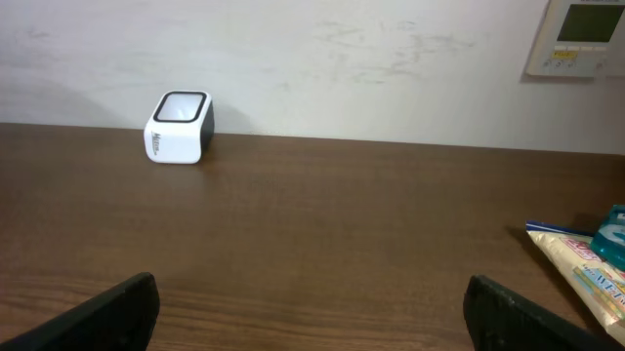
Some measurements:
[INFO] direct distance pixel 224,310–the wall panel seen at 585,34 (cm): 67.7
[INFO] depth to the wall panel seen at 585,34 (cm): 51.6
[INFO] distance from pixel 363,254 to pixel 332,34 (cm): 38.3
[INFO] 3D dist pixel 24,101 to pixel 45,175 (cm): 28.1
